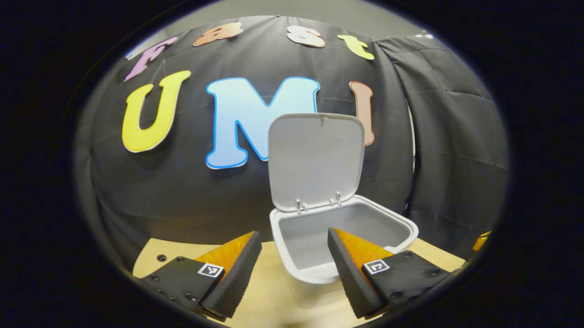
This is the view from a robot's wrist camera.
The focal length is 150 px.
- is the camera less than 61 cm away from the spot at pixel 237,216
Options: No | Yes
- Yes
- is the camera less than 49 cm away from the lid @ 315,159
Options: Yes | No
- Yes
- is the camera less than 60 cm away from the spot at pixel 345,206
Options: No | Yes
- Yes
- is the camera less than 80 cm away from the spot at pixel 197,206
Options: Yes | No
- Yes
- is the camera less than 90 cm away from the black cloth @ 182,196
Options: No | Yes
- Yes
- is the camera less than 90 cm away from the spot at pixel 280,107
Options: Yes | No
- Yes
